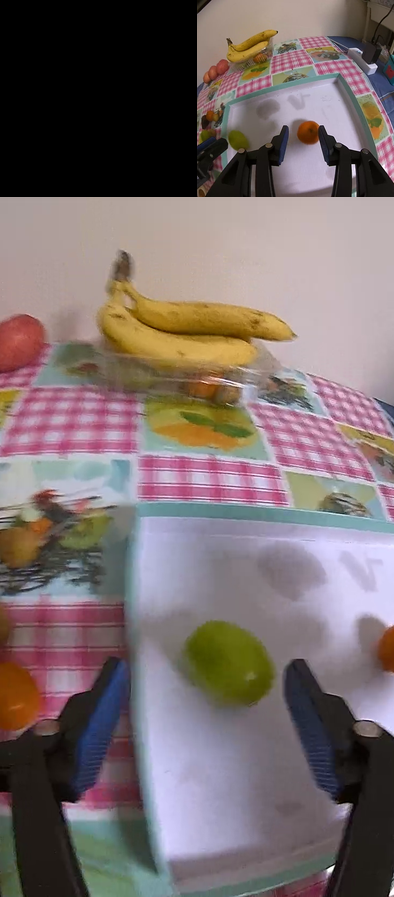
The nearer to the camera, of the black adapter at (369, 60) and the round orange citrus fruit at (308, 132), is the round orange citrus fruit.
Subtracting the depth of point (347, 66) from that of point (300, 36) gives 15.5 centimetres.
Of the pair point (230, 135) and point (327, 176), the one farther out is point (230, 135).
